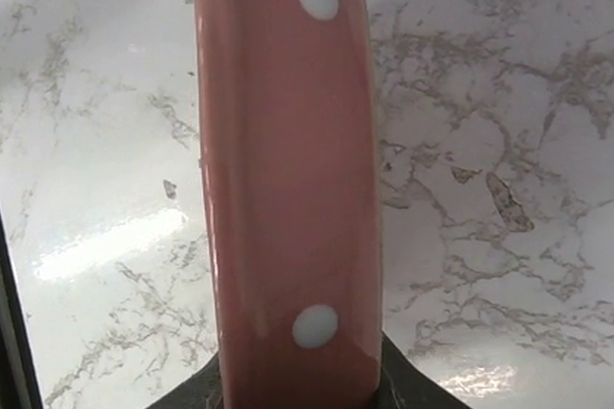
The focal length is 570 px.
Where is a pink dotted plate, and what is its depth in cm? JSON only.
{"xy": [282, 28], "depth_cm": 8.9}
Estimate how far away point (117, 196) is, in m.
0.313
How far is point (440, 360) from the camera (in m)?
0.237
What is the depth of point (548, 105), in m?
0.211
